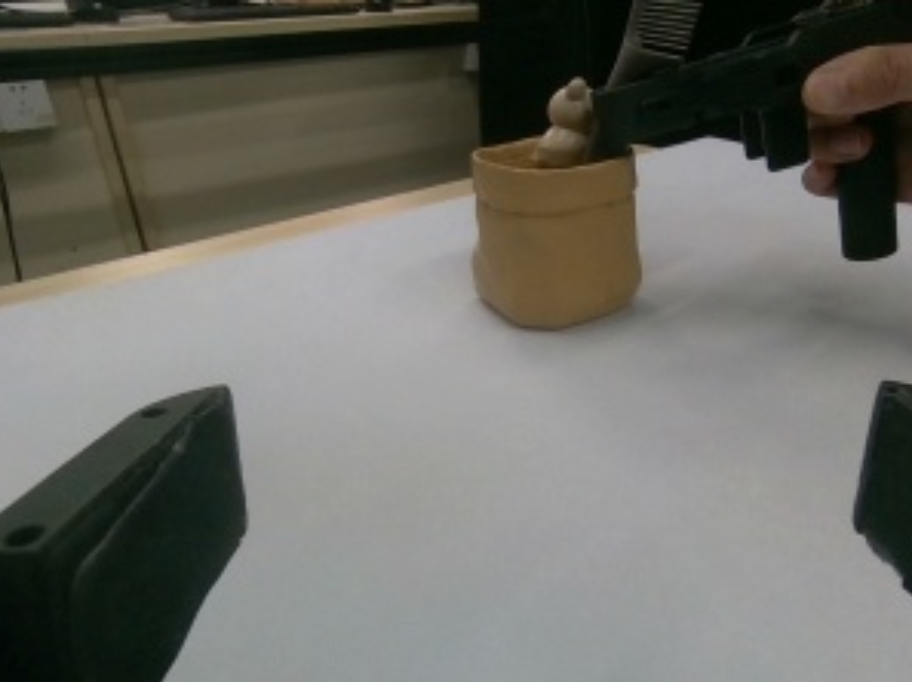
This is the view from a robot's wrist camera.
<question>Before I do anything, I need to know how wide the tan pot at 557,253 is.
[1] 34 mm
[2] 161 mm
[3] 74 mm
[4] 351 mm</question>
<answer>3</answer>
